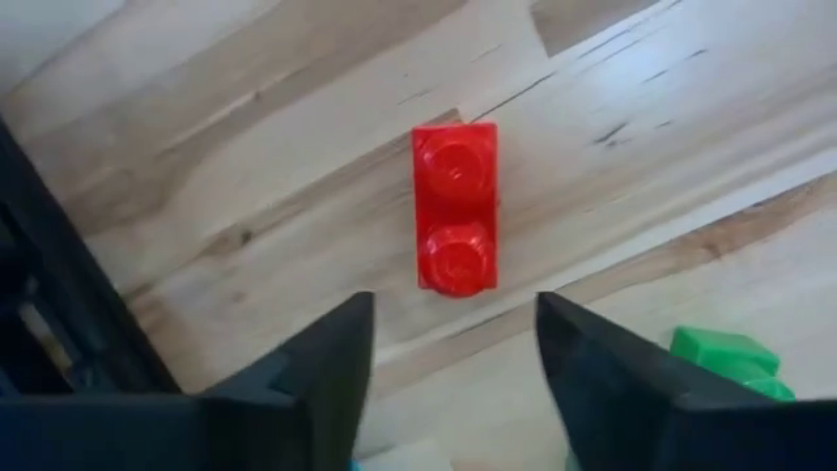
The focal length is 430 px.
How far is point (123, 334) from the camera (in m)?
0.195
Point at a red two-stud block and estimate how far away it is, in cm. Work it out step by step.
Position in the image: (455, 207)
Endpoints: (454, 124), (454, 297)
Size in pixels = 297 - 124 = 173 px
Real size: about 5.7 cm
Distance from the camera = focal length * real size / size in pixels = 430 * 5.7 / 173 = 14.2 cm
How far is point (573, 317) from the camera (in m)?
0.089
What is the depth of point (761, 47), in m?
0.157
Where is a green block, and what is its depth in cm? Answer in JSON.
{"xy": [733, 360], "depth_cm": 16.3}
